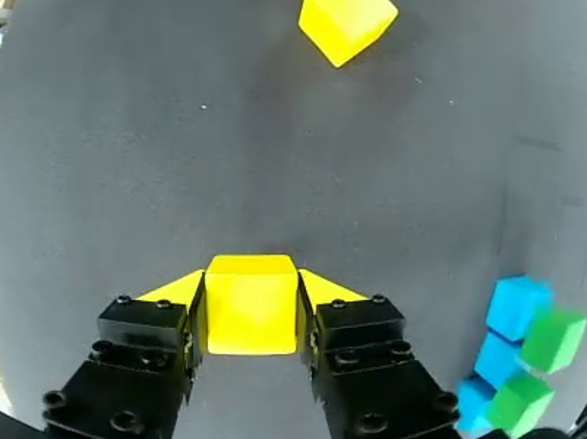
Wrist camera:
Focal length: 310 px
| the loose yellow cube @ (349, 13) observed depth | 10.2cm. |
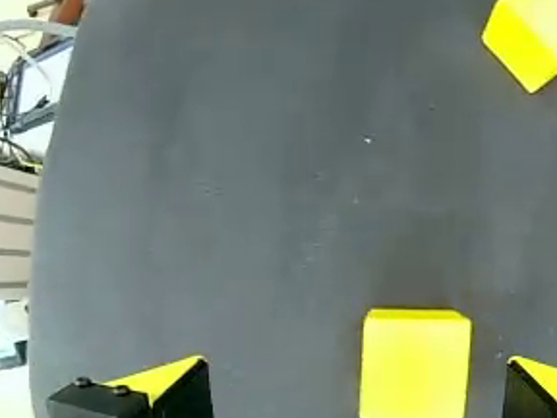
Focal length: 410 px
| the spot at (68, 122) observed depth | 18.1cm. |
